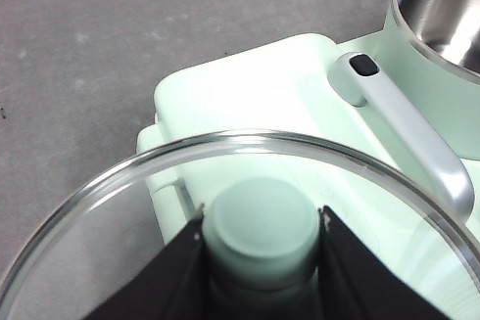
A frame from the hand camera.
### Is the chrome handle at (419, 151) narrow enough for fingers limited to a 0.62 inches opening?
no

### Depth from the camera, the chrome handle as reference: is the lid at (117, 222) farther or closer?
closer

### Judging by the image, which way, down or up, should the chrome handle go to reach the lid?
down

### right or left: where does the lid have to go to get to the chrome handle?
right

